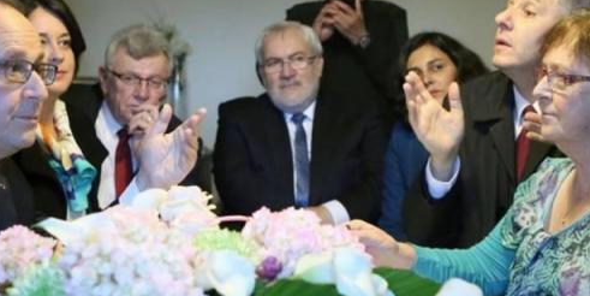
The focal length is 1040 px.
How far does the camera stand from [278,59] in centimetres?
375

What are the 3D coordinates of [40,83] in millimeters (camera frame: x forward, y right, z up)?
(2144, -516, 130)

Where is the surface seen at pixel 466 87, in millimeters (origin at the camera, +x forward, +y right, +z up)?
(3149, 521, 184)

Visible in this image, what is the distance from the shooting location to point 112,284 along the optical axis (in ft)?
3.75

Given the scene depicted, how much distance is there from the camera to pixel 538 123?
8.20 ft

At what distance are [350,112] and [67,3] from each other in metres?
2.56

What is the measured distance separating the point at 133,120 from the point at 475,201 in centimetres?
108

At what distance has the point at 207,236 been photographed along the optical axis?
1292 mm

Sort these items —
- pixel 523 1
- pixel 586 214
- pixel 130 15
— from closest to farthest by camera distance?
1. pixel 586 214
2. pixel 523 1
3. pixel 130 15

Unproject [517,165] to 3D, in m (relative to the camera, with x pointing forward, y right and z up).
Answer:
(2.89, 0.62, -0.05)

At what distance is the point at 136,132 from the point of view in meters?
3.25

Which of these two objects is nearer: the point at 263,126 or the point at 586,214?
the point at 586,214

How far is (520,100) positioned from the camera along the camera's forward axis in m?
2.95

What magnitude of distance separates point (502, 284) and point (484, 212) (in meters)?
0.61

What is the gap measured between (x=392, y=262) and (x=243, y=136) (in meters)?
1.71

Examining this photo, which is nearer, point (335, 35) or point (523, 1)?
point (523, 1)

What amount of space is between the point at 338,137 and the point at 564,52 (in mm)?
1630

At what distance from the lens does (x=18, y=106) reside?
210 cm

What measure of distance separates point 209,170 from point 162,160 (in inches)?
63.2

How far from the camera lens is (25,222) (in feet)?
7.79

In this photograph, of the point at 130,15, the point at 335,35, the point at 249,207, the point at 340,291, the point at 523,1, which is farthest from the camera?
the point at 130,15

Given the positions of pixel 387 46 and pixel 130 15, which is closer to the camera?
pixel 387 46

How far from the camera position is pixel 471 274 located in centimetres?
228
